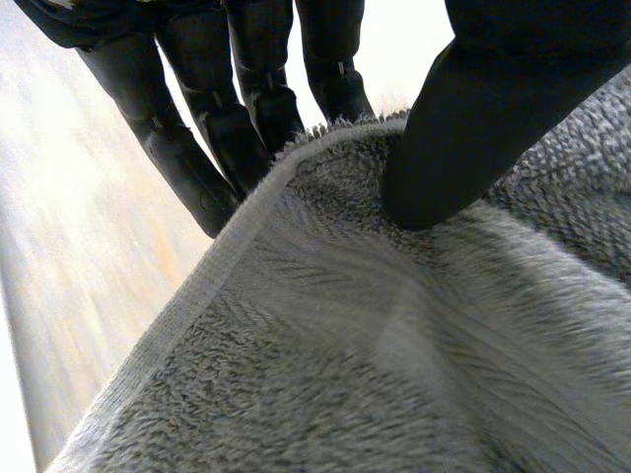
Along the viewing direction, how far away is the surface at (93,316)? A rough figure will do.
22 inches
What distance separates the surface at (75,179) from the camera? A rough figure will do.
25 inches
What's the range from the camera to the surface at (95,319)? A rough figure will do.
22 inches
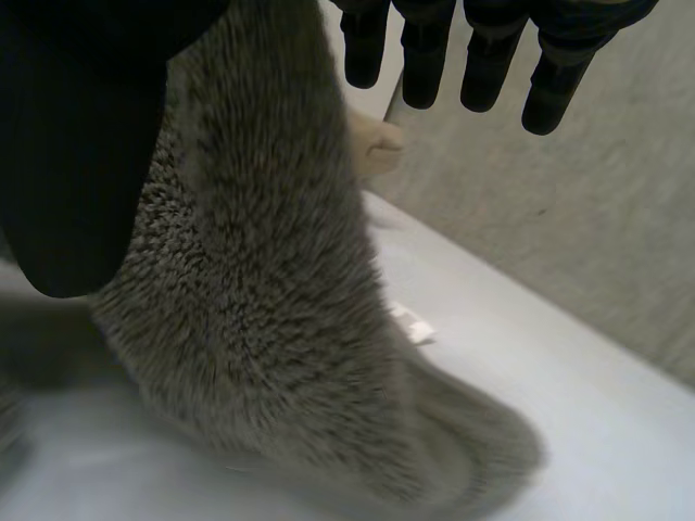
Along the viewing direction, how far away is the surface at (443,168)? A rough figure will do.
28 inches
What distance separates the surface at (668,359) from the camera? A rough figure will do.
18 inches
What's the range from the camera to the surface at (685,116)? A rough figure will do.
18 inches
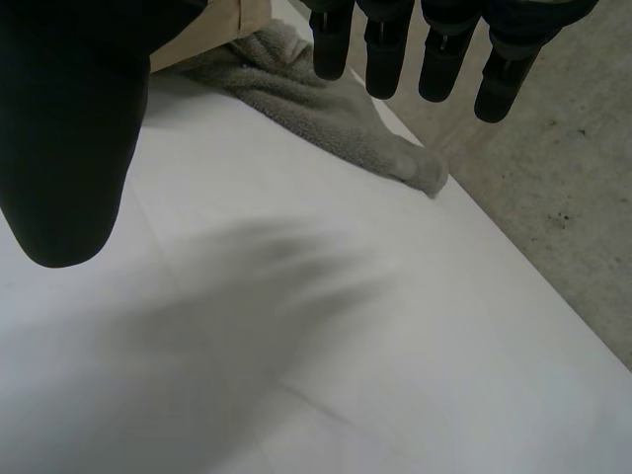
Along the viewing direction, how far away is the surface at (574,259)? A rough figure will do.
22 inches
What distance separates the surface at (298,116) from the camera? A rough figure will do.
14 inches
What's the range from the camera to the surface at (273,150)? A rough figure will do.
13 inches
